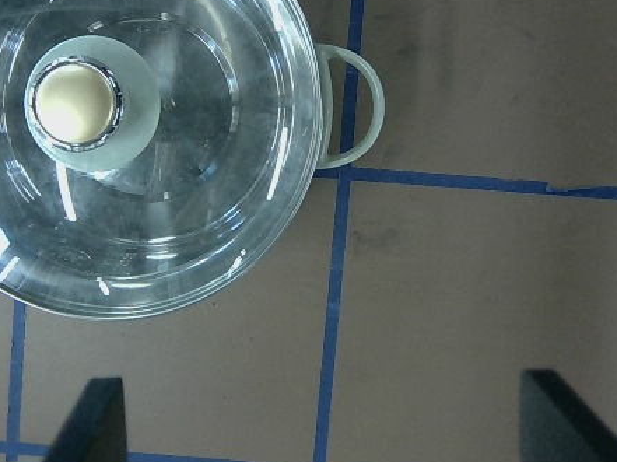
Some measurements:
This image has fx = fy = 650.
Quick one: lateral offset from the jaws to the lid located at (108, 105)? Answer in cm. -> left 9 cm
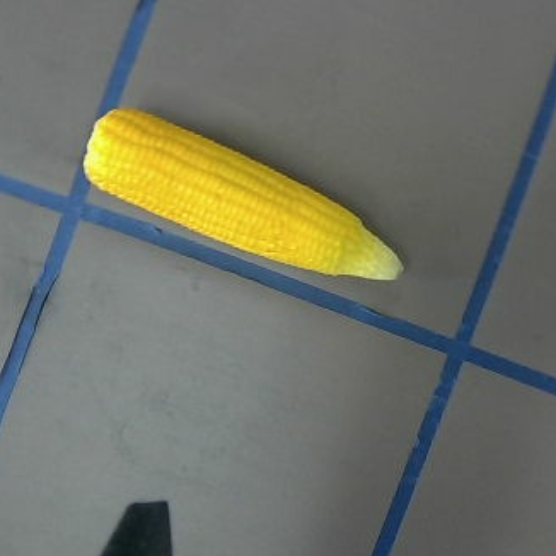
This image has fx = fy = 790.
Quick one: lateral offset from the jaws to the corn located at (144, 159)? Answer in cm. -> left 12 cm
